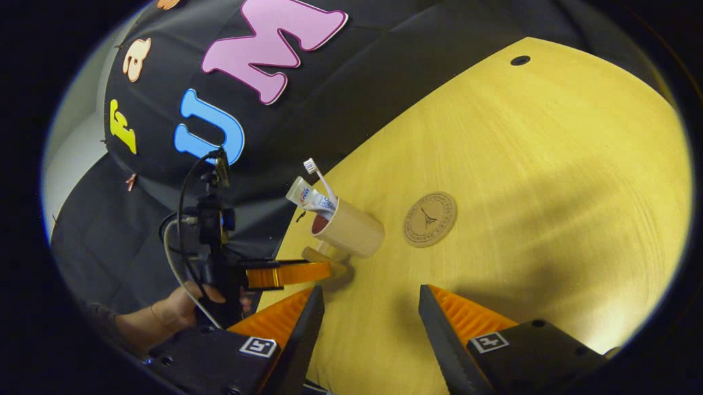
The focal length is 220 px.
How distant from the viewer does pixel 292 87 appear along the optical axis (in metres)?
0.517

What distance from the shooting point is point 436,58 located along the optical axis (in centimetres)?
42.0

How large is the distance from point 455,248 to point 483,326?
141 millimetres

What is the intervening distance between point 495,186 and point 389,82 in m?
0.449

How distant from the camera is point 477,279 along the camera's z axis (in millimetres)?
165

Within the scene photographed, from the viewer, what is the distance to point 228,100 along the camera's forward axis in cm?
53.2

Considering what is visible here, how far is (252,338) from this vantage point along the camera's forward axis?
0.071 meters

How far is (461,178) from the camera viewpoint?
0.266m

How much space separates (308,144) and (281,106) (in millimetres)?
174

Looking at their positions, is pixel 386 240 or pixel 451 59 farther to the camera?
pixel 451 59

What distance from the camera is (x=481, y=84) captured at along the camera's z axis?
0.340 meters

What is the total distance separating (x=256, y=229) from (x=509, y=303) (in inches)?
43.31

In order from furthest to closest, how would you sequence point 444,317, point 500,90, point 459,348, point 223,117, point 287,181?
1. point 287,181
2. point 223,117
3. point 500,90
4. point 444,317
5. point 459,348

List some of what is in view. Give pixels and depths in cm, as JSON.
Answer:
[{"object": "coaster", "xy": [429, 219], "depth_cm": 26.9}, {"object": "cup", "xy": [348, 227], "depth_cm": 30.3}, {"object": "desktop", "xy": [536, 169], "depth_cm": 16.8}]

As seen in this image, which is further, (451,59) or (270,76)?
(270,76)

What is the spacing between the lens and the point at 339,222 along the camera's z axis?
11.72 inches

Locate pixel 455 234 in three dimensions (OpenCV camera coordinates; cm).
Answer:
(11.6, 4.7, 22.1)

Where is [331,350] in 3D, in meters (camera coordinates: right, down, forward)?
(-0.033, 0.255, 0.246)
